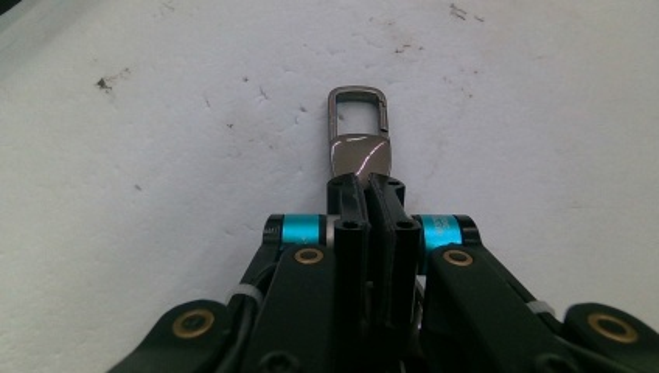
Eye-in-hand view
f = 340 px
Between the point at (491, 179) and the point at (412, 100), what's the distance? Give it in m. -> 0.043 meters.
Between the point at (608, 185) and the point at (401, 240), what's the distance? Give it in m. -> 0.106 meters.
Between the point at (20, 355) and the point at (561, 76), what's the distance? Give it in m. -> 0.218 meters.
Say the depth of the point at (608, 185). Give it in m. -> 0.129 meters.
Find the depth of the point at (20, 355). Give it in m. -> 0.100 meters.
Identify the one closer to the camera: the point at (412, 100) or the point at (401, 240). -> The point at (401, 240).
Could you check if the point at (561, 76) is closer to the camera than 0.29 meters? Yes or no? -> Yes.
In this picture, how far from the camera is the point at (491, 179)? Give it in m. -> 0.126 meters.
